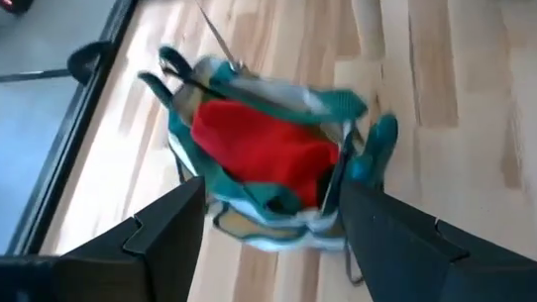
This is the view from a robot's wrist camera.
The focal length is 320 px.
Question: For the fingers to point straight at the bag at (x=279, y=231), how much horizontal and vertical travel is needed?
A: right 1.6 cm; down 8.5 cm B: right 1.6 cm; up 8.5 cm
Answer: A

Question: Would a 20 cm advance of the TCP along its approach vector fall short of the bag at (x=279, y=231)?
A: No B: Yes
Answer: A

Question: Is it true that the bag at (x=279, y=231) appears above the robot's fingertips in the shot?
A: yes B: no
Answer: B

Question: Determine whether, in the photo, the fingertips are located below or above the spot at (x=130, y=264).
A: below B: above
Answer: B

